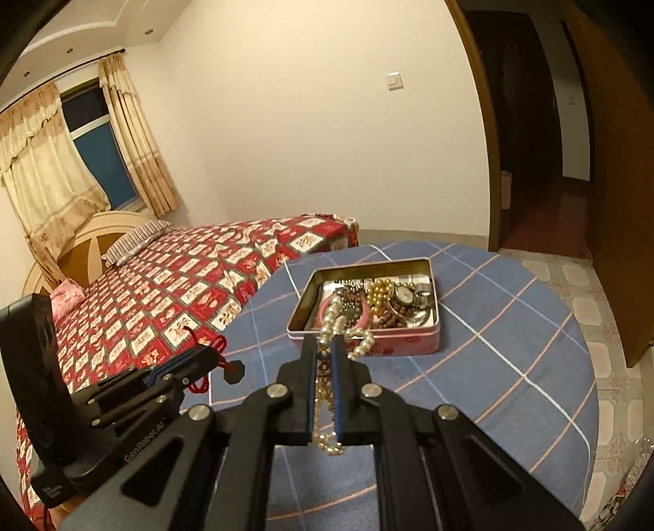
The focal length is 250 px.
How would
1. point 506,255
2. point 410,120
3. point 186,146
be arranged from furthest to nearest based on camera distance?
point 186,146 → point 506,255 → point 410,120

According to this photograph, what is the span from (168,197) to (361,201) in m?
1.683

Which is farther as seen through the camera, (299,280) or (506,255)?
(506,255)

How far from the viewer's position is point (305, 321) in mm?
383

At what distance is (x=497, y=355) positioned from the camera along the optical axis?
0.235 m

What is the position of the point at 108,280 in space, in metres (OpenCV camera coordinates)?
(-1.451, 0.008, 1.263)

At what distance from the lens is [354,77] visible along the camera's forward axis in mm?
1067

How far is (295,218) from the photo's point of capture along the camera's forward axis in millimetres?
882

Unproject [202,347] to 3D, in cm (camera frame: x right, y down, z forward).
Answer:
(-8.7, 5.1, 16.7)

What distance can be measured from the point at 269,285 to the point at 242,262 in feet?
0.591

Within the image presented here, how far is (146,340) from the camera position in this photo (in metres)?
0.476

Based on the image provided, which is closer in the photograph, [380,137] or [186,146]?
[380,137]

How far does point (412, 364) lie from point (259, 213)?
2.085 metres

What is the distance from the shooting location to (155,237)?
5.188 feet

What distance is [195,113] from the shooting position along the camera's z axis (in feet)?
5.724

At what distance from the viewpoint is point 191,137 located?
1.950 m

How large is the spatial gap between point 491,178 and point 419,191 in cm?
44.5
